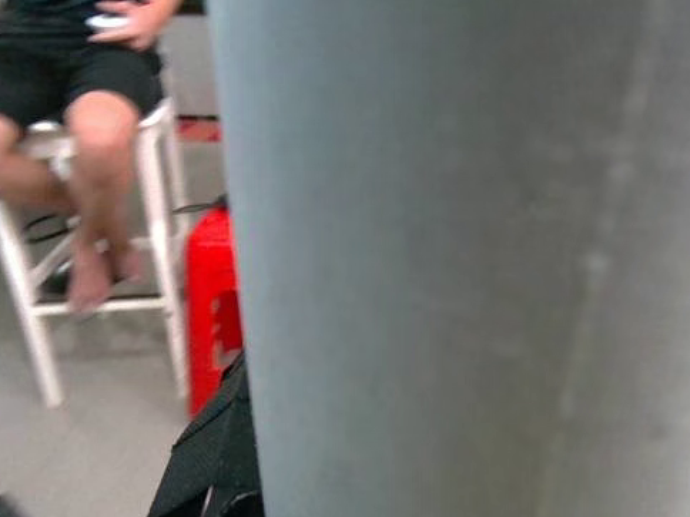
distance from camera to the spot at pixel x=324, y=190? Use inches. 1.8
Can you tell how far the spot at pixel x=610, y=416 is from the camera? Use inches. 1.9
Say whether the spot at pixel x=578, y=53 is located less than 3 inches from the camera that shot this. Yes.
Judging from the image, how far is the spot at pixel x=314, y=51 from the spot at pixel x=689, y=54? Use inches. 1.0
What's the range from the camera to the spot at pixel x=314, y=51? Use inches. 1.6
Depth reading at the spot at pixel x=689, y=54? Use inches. 1.4
